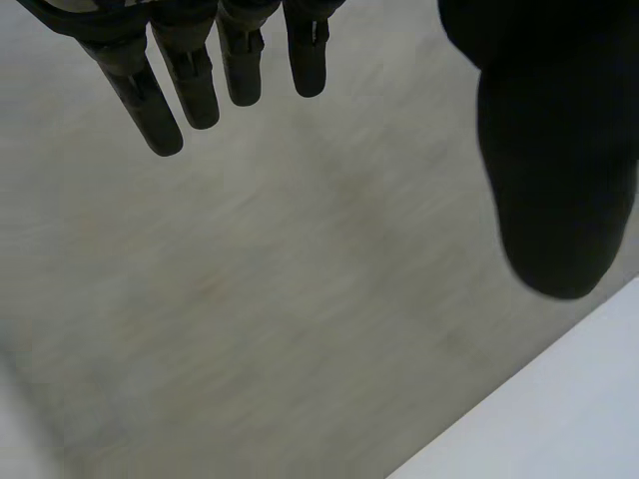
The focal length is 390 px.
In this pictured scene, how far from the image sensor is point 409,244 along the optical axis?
664 mm

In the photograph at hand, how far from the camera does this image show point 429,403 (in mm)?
638

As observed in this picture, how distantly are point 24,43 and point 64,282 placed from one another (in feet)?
1.289

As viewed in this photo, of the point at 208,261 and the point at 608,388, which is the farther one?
the point at 208,261

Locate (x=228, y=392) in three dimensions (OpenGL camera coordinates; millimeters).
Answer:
(-143, -232, -604)

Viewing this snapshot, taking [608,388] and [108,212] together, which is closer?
[608,388]

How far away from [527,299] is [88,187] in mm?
753

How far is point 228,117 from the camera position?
2.138ft

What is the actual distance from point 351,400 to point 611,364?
36.7cm

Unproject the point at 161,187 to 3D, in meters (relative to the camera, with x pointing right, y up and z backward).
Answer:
(-0.255, 0.090, -0.626)

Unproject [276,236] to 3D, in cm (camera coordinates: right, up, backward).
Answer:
(-7.2, 1.1, -63.9)

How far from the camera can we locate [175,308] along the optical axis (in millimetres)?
608

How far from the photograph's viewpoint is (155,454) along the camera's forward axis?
1.909 feet

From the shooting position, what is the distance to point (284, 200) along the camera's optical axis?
0.647 metres

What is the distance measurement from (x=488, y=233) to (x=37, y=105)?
77.4cm

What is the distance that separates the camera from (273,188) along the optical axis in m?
0.647

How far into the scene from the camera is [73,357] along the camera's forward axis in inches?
22.97

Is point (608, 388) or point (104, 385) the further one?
point (104, 385)

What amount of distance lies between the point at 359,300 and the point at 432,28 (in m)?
0.514

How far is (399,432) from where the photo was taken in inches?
24.71

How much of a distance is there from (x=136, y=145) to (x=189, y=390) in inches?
15.66
